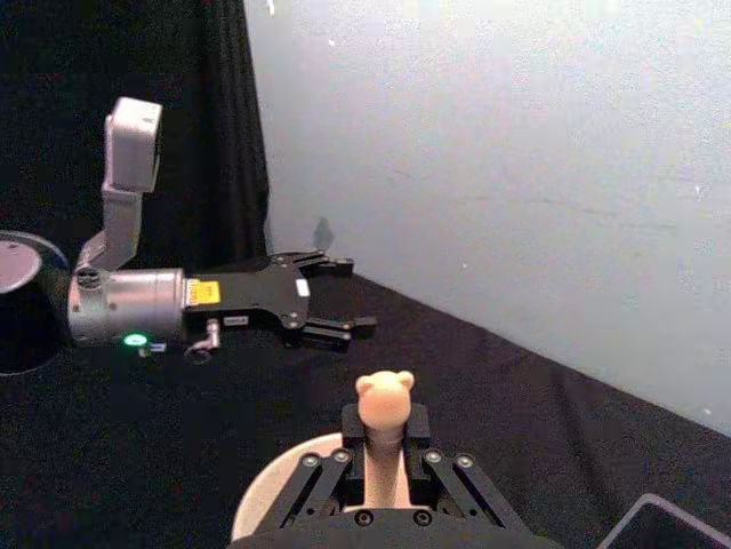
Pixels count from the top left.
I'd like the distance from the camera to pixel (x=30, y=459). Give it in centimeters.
36.9 centimetres
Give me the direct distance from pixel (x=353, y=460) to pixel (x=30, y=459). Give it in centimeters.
37.3 centimetres
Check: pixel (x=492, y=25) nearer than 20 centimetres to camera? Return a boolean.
False
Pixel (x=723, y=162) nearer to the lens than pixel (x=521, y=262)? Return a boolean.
True
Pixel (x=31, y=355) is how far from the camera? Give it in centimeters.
31.5 centimetres
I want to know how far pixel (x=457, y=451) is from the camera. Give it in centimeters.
38.2 centimetres
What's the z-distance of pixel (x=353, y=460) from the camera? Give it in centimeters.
13.5 centimetres
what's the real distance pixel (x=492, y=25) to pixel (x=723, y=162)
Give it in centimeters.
26.8 centimetres
